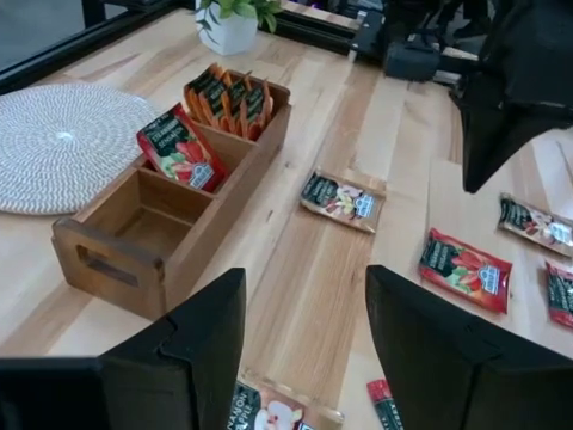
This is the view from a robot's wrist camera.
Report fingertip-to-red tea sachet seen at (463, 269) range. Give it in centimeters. 27.0
